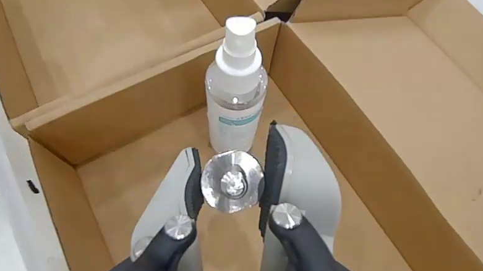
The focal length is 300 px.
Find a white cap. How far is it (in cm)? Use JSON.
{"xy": [240, 42], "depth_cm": 14.8}
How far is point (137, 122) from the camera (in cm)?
25.7
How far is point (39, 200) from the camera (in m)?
0.171
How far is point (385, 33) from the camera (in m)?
0.303
